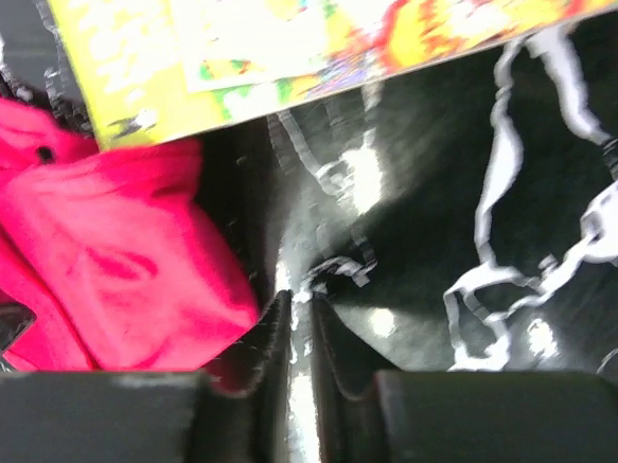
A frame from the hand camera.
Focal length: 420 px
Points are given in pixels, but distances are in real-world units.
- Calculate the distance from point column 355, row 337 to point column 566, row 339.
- 6.5 cm.
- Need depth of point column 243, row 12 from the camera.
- 9.4 cm.
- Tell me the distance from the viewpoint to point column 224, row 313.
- 16.1 cm.
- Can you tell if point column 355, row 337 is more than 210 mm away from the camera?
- No.
